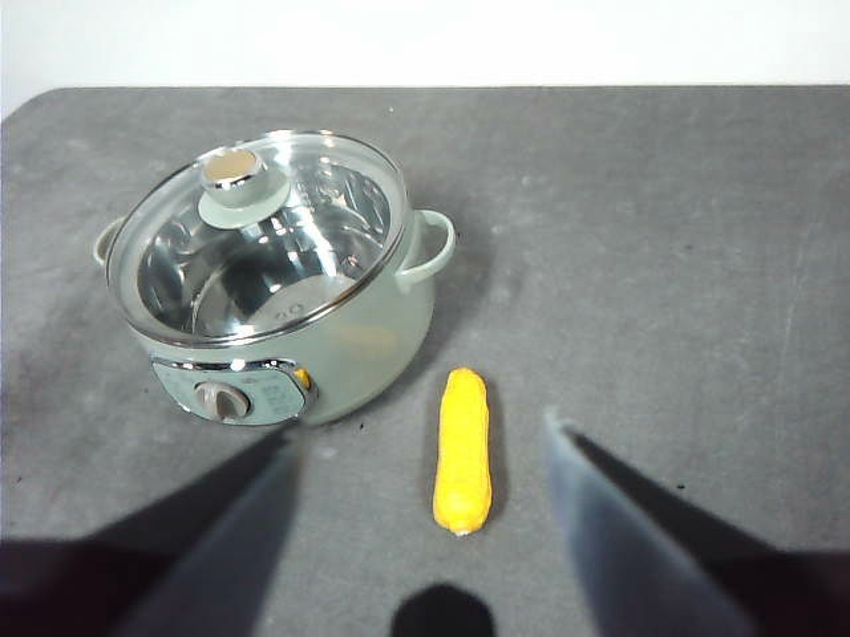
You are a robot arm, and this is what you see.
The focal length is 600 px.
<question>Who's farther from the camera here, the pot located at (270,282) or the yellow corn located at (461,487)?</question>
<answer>I think the pot.</answer>
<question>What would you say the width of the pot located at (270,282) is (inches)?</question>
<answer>8.5 in, roughly.</answer>
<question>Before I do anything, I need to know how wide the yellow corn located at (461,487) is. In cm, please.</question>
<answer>It measures about 3.6 cm.</answer>
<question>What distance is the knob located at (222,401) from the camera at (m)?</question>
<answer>Roughly 0.426 m.</answer>
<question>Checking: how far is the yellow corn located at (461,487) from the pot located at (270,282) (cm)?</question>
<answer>Looks like 29.0 cm.</answer>
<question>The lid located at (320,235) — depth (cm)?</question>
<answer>The camera is 56.0 cm from the lid located at (320,235).</answer>
